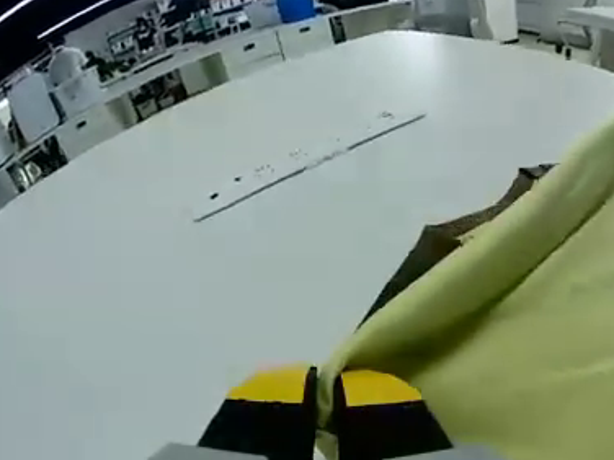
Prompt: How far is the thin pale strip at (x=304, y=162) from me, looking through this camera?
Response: around 36.7 cm

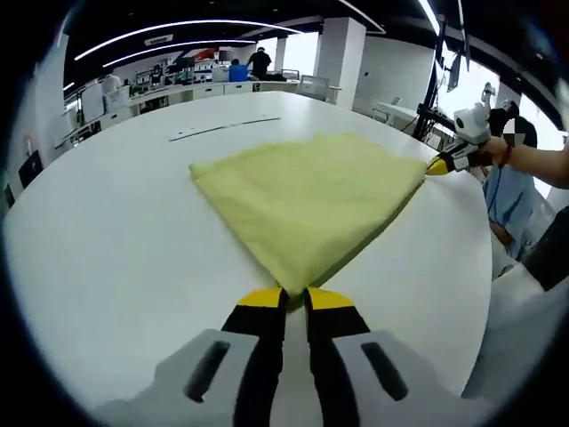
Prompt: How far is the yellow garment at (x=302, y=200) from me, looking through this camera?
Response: around 20.3 cm

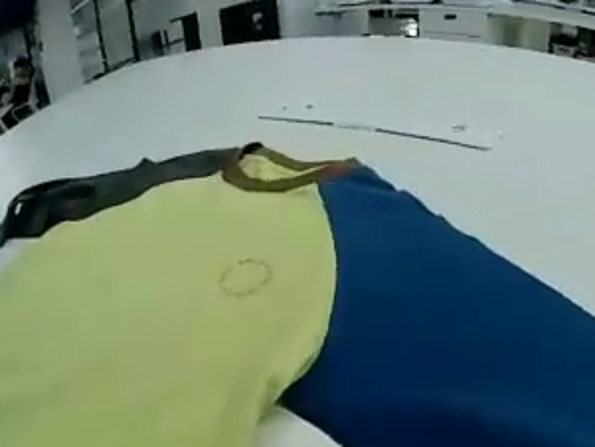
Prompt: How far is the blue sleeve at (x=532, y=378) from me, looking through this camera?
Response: around 14.5 cm

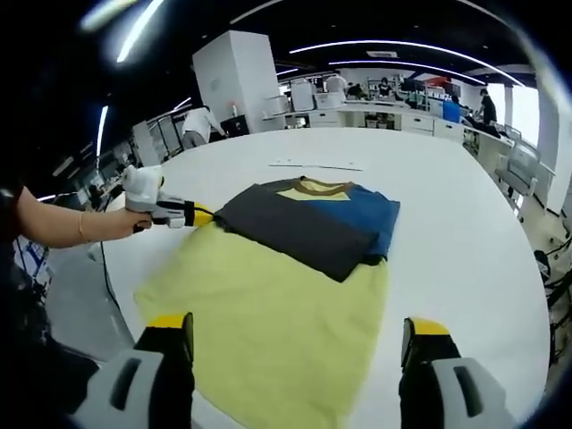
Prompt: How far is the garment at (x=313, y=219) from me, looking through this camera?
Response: around 30.7 cm

